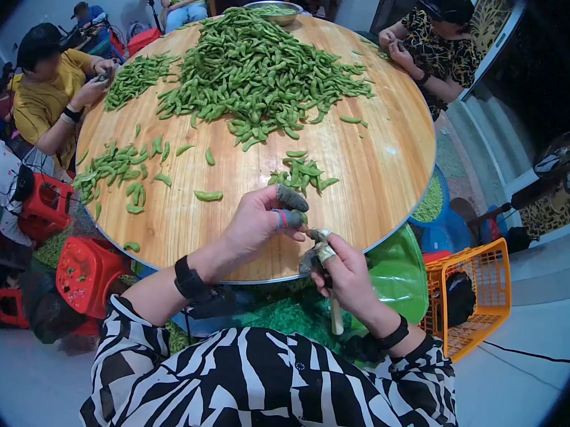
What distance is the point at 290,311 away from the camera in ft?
1.175

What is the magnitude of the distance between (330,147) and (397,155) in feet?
0.567

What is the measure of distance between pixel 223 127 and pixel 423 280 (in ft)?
1.901

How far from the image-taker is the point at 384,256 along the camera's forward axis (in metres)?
0.509

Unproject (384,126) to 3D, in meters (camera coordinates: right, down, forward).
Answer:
(0.255, -0.223, 0.484)

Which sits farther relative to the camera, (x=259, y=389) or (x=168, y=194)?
(x=168, y=194)

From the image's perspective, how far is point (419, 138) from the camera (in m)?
0.484

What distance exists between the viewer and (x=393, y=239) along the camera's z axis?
0.488 m

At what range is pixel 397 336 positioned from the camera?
0.254 metres

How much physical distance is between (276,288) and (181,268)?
11.84 inches

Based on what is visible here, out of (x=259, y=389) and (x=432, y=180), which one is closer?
(x=259, y=389)

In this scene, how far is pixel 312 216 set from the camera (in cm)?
40.1

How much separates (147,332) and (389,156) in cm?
56.6

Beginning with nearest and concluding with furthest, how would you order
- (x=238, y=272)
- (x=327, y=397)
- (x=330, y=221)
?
1. (x=327, y=397)
2. (x=238, y=272)
3. (x=330, y=221)

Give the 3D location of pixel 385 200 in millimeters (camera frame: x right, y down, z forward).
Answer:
(211, -29, 422)

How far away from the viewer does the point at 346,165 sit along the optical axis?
0.438 meters

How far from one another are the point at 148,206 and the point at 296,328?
35.8cm

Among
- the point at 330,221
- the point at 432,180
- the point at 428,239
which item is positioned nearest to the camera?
the point at 330,221

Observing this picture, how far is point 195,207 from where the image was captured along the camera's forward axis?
38.4 centimetres

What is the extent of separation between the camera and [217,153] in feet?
1.393

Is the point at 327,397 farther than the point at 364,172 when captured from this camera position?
No

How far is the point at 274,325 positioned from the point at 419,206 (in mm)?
830

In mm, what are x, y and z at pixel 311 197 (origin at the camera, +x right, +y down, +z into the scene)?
(50, -31, 413)
